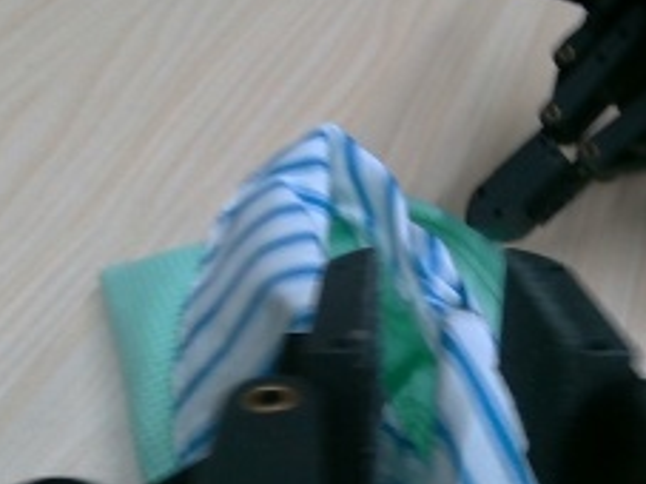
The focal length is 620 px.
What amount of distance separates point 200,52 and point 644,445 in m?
0.288

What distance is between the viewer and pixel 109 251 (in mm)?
237

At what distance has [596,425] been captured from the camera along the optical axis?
7.4 cm

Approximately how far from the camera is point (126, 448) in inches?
7.60

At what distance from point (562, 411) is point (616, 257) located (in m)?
0.200

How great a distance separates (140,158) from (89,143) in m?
0.023

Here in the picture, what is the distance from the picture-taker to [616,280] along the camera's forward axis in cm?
24.2

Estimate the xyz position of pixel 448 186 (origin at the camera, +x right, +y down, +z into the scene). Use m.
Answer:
(0.056, -0.024, 0.268)

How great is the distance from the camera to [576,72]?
0.203m

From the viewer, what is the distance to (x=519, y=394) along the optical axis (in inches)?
3.53

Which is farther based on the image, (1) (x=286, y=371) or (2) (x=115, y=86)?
(2) (x=115, y=86)

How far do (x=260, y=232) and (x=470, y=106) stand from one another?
0.208 meters

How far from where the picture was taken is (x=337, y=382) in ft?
0.243

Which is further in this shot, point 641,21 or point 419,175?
point 419,175

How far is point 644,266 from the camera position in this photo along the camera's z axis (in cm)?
24.8

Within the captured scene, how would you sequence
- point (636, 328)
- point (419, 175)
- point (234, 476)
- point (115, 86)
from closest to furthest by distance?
1. point (234, 476)
2. point (636, 328)
3. point (419, 175)
4. point (115, 86)

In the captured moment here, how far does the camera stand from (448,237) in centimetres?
24.6

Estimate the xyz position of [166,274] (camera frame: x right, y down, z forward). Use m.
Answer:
(-0.056, 0.012, 0.231)

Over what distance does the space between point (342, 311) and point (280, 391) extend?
0.015 m

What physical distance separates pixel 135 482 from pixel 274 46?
217mm

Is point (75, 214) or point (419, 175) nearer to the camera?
point (75, 214)

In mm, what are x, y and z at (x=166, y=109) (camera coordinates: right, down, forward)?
(-68, -59, 285)

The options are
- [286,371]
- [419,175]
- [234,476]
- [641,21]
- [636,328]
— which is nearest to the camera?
[234,476]
